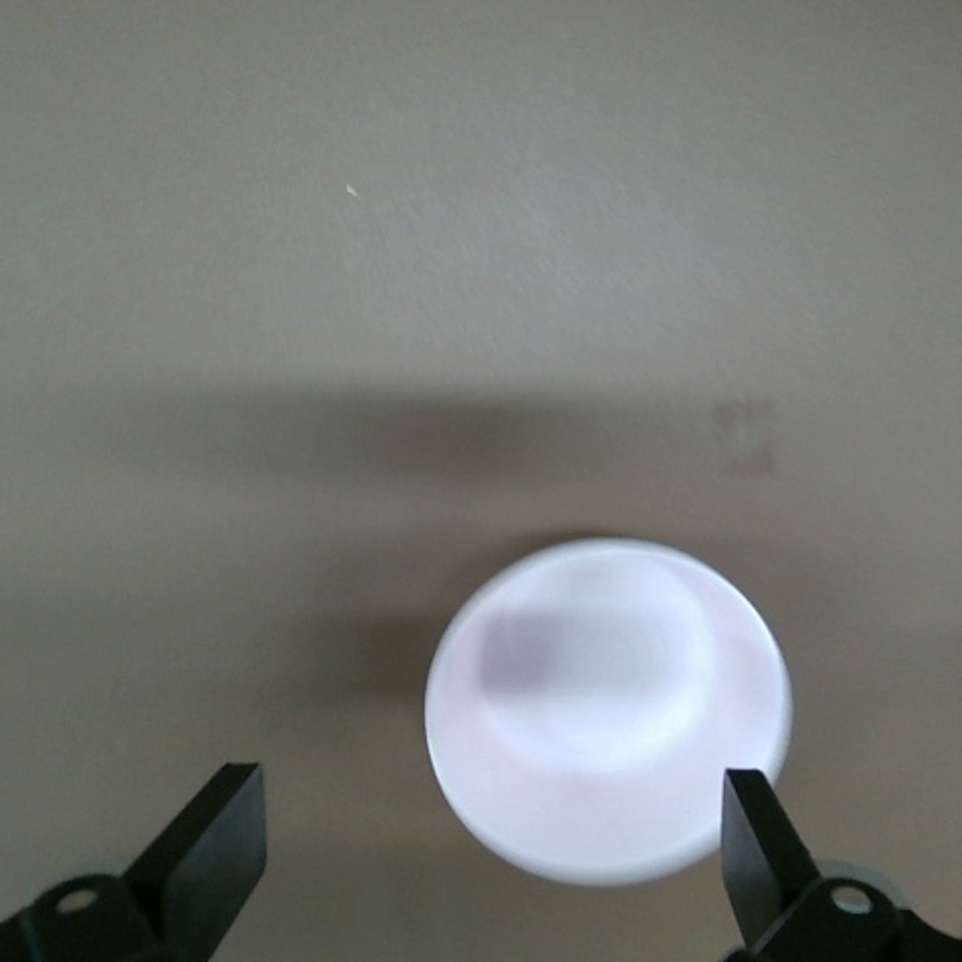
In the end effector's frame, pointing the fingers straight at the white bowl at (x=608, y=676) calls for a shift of 3.4cm right and 2.2cm down.
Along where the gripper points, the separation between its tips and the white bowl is 13.6cm.
